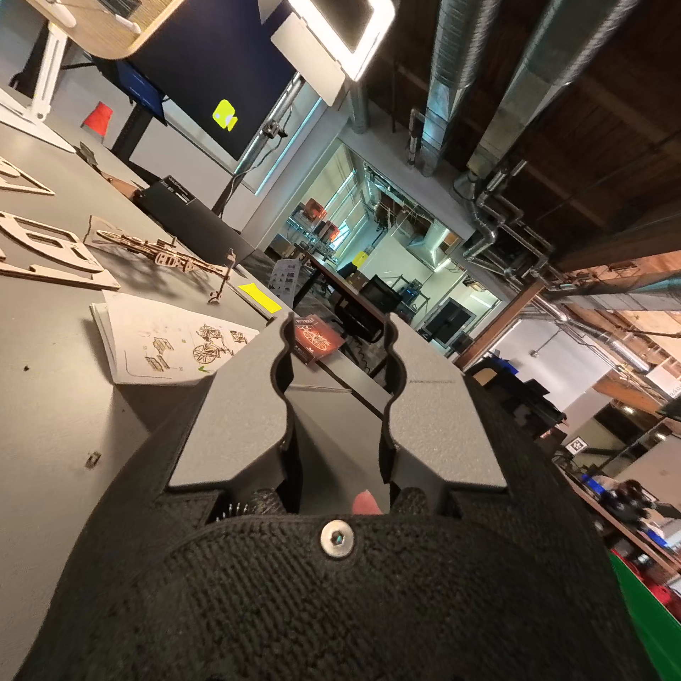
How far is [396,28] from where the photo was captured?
3178 mm

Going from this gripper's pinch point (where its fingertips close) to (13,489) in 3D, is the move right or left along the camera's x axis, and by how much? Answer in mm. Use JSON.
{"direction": "left", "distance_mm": 131}

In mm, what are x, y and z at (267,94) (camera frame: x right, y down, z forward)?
(-482, -1634, 1898)

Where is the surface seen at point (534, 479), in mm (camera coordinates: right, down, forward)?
(43, 31, 63)

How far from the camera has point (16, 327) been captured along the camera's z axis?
0.170 meters

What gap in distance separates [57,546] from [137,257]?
327 mm

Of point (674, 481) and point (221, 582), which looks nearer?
point (221, 582)

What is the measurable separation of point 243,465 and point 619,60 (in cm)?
374.8

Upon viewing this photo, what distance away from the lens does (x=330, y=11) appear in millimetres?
438

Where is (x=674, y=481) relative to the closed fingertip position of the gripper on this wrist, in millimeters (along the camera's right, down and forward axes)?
(5393, 2298, 4465)

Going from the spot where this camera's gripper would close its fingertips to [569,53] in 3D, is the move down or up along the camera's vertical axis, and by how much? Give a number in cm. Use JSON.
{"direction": "up", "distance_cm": 192.9}

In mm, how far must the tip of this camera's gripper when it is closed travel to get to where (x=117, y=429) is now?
142

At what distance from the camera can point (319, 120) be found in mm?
4854

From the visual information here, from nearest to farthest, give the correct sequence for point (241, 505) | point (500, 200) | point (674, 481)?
1. point (241, 505)
2. point (500, 200)
3. point (674, 481)

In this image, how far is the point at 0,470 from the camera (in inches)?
4.59

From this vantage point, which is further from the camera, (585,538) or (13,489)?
(13,489)

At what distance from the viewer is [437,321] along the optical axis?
82.85 inches

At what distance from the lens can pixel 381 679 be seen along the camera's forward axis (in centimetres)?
3.7

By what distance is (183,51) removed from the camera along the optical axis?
1.385 m

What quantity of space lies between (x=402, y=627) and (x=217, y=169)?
16.045ft

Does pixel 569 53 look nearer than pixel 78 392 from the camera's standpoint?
No

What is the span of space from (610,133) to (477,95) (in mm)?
1424

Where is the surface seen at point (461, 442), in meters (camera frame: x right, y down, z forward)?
(0.030, 0.025, 0.071)

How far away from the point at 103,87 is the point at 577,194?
15.362ft

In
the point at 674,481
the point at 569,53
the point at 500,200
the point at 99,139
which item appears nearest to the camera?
the point at 99,139

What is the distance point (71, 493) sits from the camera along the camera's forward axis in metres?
0.126

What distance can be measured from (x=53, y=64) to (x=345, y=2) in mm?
446
